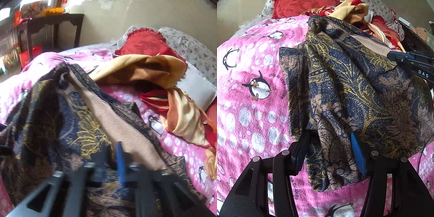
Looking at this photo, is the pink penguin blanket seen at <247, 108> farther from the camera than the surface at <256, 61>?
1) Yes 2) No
2
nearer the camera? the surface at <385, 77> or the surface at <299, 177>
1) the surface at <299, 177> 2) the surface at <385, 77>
1
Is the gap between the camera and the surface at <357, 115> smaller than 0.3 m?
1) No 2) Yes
2
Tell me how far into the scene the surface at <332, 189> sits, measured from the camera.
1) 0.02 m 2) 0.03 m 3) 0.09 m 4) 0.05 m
3
